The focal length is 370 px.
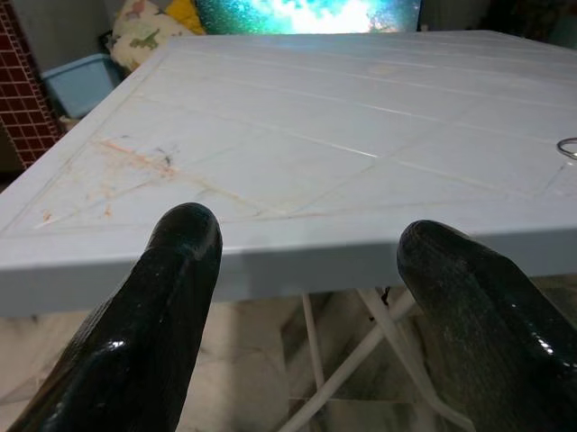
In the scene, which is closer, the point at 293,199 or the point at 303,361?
the point at 293,199

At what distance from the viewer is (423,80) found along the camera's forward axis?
50.6cm

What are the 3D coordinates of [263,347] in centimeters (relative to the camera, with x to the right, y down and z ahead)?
(-7.5, 36.0, 99.7)

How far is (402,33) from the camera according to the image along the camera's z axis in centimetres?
86.1

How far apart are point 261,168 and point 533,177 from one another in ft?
0.70

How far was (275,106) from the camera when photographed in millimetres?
426

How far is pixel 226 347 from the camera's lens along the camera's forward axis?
100.2cm

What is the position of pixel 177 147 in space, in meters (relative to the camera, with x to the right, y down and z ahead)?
(-0.106, -0.065, 0.341)

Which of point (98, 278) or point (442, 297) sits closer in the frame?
point (442, 297)

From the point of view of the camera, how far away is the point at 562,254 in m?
0.24

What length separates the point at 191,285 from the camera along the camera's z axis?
0.07 metres

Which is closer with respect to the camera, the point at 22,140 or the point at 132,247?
the point at 132,247

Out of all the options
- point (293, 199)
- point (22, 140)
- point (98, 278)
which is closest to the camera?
point (98, 278)

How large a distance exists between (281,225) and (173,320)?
0.18 metres

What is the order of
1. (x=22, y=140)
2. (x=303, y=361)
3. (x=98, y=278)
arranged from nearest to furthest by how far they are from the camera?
(x=98, y=278) < (x=303, y=361) < (x=22, y=140)

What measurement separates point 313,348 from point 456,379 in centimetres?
82.8

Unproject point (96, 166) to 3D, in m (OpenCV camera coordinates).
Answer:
(-0.169, -0.044, 0.315)

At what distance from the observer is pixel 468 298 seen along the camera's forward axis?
72 mm

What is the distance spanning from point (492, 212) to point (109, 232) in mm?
259

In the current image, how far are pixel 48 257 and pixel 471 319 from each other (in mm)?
242

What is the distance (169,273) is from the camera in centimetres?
6.8

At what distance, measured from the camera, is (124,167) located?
311 millimetres

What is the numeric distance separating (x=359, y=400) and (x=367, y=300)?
479mm
